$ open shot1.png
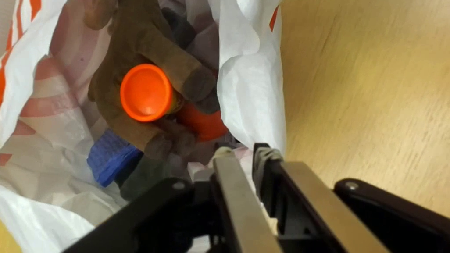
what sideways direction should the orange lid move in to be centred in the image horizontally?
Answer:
right
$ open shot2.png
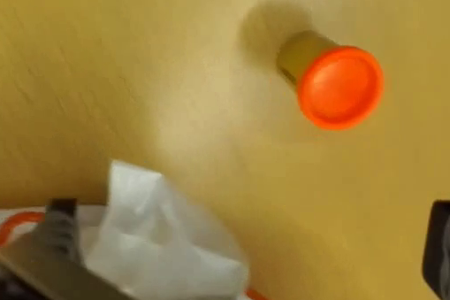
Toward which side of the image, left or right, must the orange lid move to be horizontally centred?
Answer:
left
